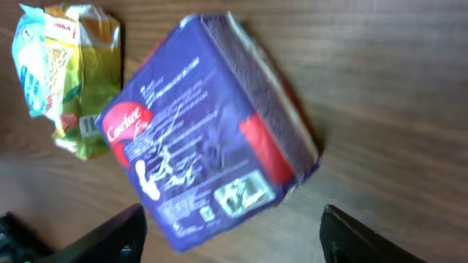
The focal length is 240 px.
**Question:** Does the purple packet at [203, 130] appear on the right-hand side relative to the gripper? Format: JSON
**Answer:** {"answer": false}

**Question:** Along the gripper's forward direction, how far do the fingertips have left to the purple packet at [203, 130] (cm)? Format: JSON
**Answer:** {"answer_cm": 5}

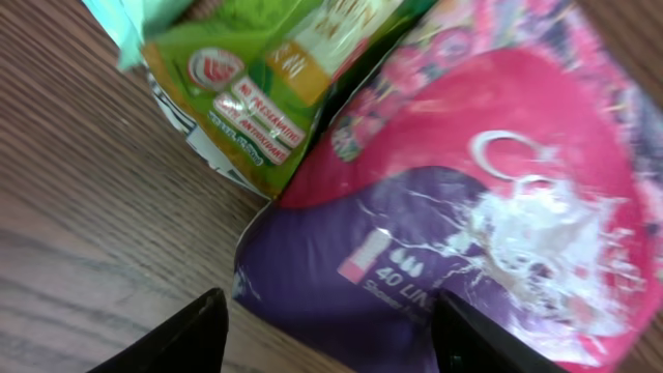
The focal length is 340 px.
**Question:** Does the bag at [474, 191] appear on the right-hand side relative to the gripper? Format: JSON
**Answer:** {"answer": true}

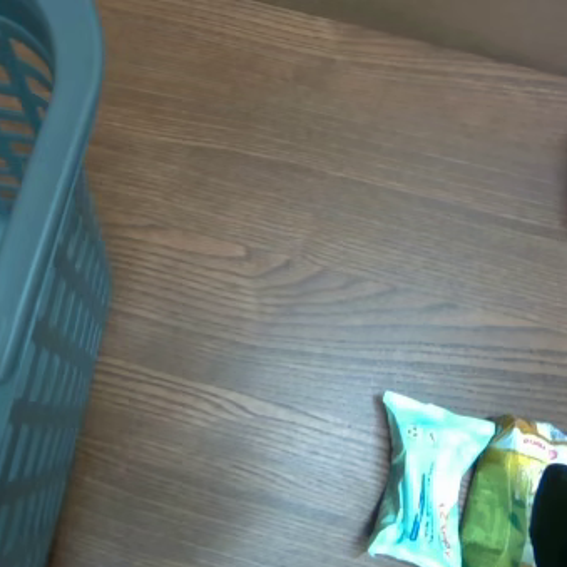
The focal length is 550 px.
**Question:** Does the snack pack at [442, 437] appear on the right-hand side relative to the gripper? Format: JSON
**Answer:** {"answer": true}

